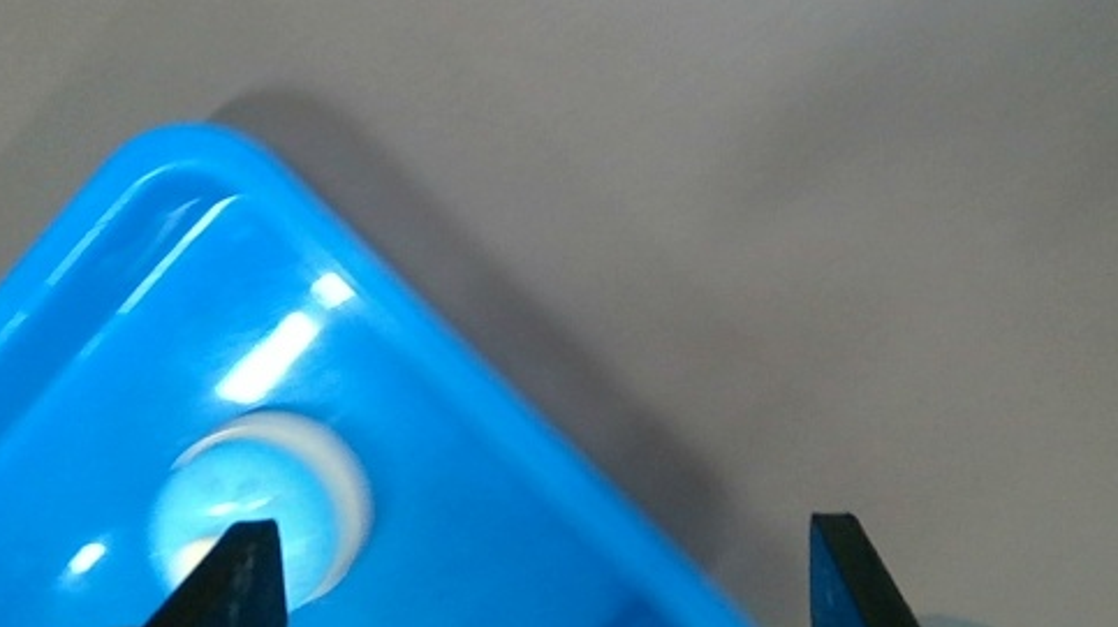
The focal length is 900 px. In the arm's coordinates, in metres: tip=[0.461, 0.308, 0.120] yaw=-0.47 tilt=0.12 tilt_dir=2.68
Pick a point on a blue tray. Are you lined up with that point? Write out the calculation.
Blue tray: pixel (510, 618)
Where the gripper would land: (615, 344)
Offset right in the image ~ -0.036 m
Offset up in the image ~ -0.095 m
Image right, in the arm's axes = (cos(yaw), sin(yaw)) = (cos(-0.47), sin(-0.47)) = (0.892, -0.453)
Image up, in the arm's axes = (-sin(yaw), cos(yaw)) = (0.453, 0.892)
Move = offset right * image right + offset up * image up = -0.036 * (0.892, -0.453) + (-0.095) * (0.453, 0.892) = (-0.075, -0.068) m
Goal = tip + move = (0.461, 0.308) + (-0.075, -0.068) = (0.386, 0.240) m
Distance to move = sqrt((-0.075)**2 + (-0.068)**2) = 0.101 m
Lined up (within 0.02 m)? 0.101 >= 0.02, so no
